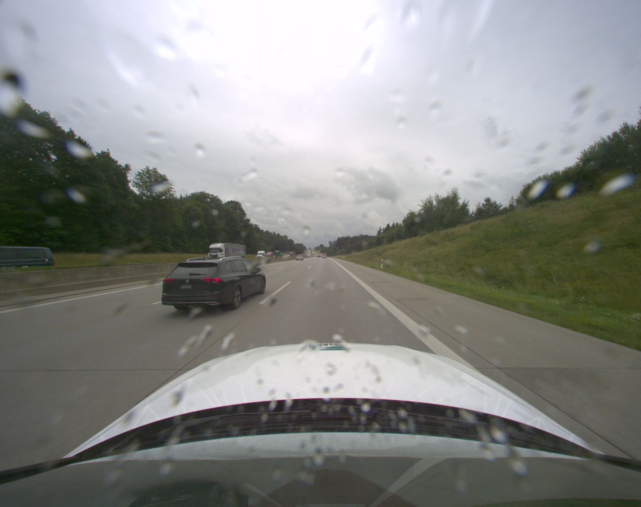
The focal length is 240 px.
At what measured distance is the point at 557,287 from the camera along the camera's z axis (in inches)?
360

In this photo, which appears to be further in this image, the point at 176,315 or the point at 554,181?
the point at 554,181

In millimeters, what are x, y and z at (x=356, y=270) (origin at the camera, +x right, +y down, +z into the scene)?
(2789, 1656, 21358)

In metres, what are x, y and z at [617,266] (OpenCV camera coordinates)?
(10.76, 0.52, 8.82)

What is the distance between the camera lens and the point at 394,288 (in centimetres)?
1034

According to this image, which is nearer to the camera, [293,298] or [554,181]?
[293,298]

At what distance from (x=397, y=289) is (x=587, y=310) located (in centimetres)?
557

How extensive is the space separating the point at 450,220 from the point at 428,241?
19480mm

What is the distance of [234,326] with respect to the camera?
5137 millimetres

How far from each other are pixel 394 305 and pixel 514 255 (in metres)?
11.8

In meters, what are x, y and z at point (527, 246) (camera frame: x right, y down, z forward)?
(12.57, -0.36, 14.91)

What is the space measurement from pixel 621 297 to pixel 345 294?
325 inches

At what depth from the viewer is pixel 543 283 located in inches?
383

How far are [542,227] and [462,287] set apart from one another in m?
11.1

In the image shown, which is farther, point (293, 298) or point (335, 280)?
point (335, 280)

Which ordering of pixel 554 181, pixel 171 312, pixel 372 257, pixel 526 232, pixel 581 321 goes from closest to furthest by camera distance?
pixel 171 312 < pixel 581 321 < pixel 526 232 < pixel 554 181 < pixel 372 257

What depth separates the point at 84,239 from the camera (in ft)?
151

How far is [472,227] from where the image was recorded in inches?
1154

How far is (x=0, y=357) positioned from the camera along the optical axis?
12.2ft

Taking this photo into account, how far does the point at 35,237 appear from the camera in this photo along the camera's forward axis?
125ft

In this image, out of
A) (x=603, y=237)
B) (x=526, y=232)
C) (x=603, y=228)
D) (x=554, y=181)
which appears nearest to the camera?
(x=603, y=237)

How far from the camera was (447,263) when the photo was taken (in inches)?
773

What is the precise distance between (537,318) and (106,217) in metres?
68.8
